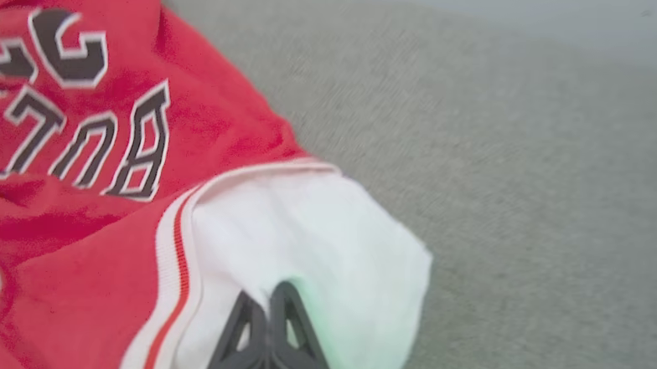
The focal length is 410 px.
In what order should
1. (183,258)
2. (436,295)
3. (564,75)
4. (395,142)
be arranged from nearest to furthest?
(183,258) < (436,295) < (395,142) < (564,75)

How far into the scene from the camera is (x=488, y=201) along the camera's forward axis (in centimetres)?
22.9

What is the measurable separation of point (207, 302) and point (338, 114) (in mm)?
159

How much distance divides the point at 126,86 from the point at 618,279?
26.7 centimetres

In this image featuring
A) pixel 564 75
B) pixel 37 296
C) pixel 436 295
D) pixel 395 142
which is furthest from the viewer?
pixel 564 75

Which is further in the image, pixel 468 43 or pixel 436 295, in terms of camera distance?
pixel 468 43

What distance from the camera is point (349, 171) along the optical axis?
0.757 feet

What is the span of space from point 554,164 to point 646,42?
280mm

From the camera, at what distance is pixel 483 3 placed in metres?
0.454

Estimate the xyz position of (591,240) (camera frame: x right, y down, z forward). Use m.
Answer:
(0.127, 0.028, 0.223)

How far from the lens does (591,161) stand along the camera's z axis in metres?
0.250

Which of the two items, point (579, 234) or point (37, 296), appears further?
point (579, 234)

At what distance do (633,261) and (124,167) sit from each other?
0.259m

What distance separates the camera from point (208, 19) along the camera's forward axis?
0.298 m

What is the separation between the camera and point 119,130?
223 millimetres

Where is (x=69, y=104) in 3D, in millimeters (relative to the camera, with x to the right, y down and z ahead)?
(-148, -47, 221)

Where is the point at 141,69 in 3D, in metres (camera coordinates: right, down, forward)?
(-0.104, -0.064, 0.223)

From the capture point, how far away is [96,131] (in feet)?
0.730

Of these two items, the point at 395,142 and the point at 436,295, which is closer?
the point at 436,295

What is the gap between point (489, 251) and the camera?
8.41 inches

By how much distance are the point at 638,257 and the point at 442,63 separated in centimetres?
15.1

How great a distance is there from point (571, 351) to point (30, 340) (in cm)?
22.5

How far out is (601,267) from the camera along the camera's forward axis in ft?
0.706
